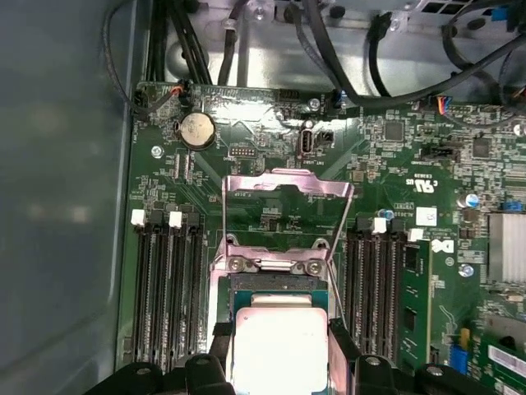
The green motherboard at (394, 164) would end up on which side, left or right, if the picture were turned through 180°? left
Which direction, left or right, would a camera pan that heads away from the green motherboard at (394, 164)? left
